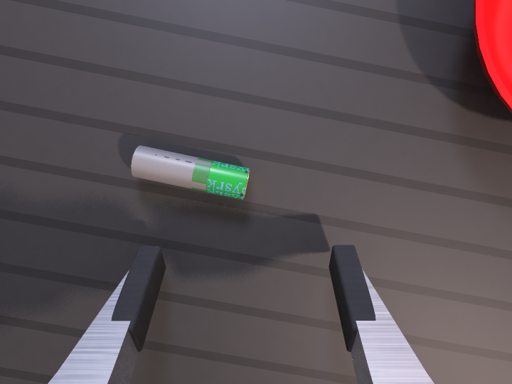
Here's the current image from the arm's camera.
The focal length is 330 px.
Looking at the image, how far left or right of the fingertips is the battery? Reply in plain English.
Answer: Best guess: 0.9 inches to the left.
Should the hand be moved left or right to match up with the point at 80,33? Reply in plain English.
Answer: left
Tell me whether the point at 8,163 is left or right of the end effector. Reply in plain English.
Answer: Left.
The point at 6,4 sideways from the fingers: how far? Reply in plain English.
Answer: 4.3 inches to the left.
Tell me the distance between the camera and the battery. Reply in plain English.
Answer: Its depth is about 5.5 inches.
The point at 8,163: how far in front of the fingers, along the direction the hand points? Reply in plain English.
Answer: 1.2 inches.
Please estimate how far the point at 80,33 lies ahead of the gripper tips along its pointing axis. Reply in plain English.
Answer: Approx. 2.5 inches.
